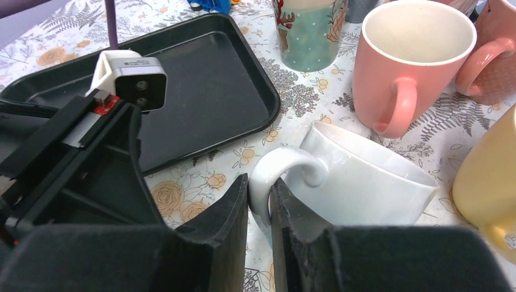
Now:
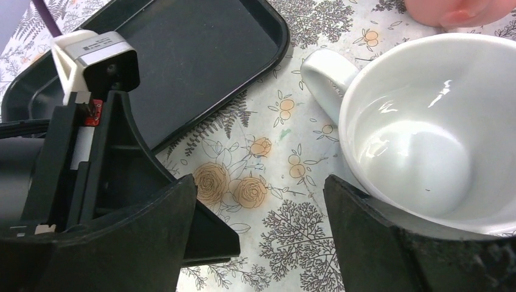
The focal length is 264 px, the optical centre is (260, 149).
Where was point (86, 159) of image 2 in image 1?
[76, 147]
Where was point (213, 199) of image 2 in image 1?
[164, 212]
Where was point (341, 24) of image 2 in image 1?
[308, 105]
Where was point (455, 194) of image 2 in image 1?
hidden
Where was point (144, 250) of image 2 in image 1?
on the gripper
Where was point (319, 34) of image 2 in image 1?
[289, 108]
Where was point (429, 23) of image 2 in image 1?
[367, 125]
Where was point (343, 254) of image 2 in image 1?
on the gripper
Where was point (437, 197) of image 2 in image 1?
hidden
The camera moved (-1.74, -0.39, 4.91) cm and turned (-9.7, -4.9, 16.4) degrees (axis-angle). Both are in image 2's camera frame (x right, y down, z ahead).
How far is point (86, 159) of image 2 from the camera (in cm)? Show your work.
Same point in image 1: (76, 147)
Lens distortion: small
Without the rotation = (76, 147) rotated by (9.7, 4.9, -16.4) degrees = (108, 150)
Parallax in x = 108 - 86 = 22 px
Pixels from centre = 108 - 260 = -152 px
Depth = (focal length × move right - pixels from centre × move ahead) / parallax = (264 × (-1.74) - (-152) × 4.91) / 22 = (-459.36 - (-746.32)) / 22 = 286.96 / 22 = 13.0 cm
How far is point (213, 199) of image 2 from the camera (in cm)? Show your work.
Same point in image 1: (164, 212)
Lens distortion: small
Without the rotation = (164, 212) rotated by (9.7, 4.9, -16.4) degrees = (205, 186)
Parallax in y = 186 - 199 = -13 px
Pixels from centre = 186 - 149 = 37 px
Depth = (focal length × move down - pixels from centre × move ahead) / parallax = (264 × (-0.39) - 37 × 4.91) / (-13) = (-102.96 - 181.67) / (-13) = -284.63 / (-13) = 21.9 cm
